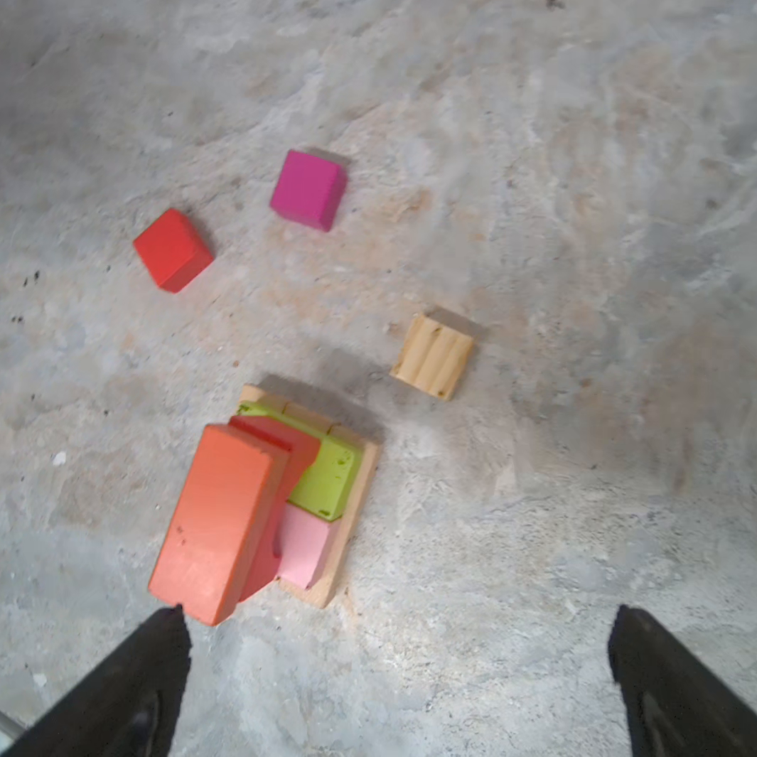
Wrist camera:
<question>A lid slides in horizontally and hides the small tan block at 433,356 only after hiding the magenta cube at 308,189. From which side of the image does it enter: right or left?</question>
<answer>left</answer>
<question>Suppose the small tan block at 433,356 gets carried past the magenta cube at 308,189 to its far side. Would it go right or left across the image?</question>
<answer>left</answer>
